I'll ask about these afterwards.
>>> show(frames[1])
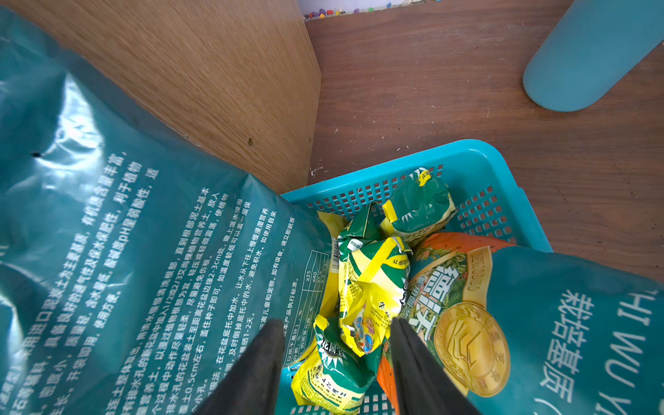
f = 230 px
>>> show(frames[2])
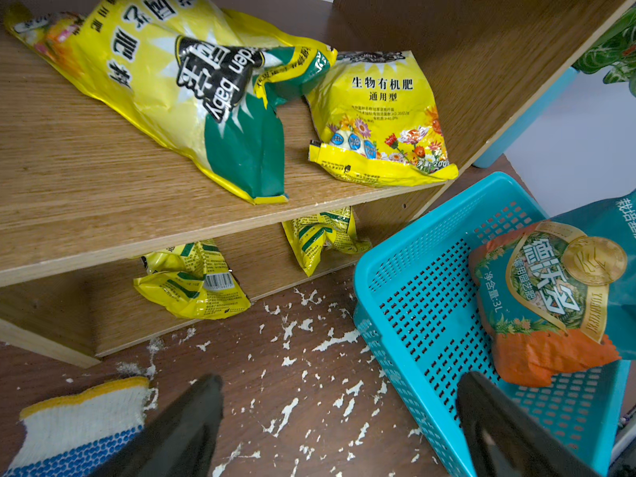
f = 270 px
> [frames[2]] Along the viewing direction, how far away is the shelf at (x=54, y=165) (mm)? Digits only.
135
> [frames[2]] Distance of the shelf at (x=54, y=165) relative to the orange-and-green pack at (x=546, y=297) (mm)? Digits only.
429
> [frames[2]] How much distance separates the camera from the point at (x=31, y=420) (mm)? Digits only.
209
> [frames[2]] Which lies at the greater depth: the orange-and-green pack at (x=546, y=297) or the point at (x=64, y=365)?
orange-and-green pack at (x=546, y=297)
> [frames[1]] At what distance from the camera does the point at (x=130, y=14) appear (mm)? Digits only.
127
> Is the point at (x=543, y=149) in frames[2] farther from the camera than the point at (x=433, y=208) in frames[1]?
yes
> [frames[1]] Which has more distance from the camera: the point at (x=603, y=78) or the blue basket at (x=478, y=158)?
point at (x=603, y=78)
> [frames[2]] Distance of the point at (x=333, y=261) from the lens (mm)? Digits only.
325
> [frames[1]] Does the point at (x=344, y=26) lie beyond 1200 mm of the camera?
no
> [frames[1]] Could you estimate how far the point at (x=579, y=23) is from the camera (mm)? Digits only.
264
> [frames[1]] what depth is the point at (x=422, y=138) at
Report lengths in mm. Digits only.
378
